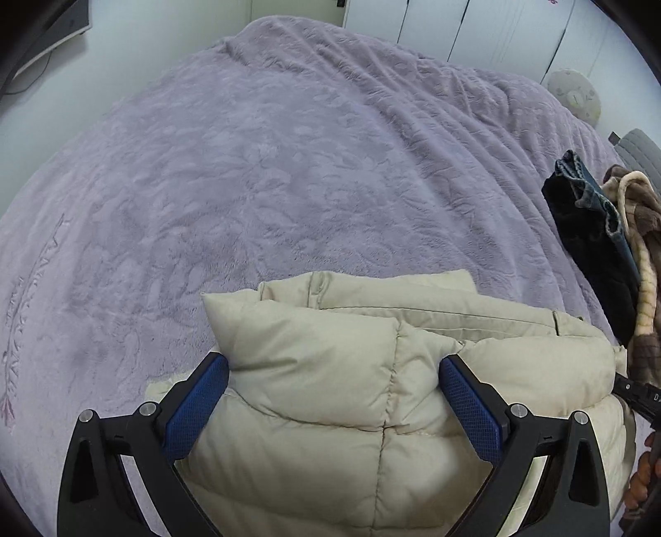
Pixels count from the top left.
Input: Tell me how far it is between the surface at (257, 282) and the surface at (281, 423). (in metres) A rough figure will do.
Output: Just about 0.09 m.
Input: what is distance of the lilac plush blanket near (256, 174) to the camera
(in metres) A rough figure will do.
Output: Close to 0.20 m.
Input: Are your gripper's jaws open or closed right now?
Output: The gripper is open, with its two fingers spread apart.
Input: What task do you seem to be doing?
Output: I seem to be handling or folding a puffy quilted item on a bed.
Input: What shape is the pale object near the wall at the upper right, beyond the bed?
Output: Roughly round
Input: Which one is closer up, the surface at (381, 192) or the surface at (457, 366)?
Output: That's the surface at (457, 366).
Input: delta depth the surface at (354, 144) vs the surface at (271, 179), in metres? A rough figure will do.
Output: About 0.05 m further away.
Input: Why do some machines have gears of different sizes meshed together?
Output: Meshing gears of different sizes changes the speed and turning force passed from one shaft to another.
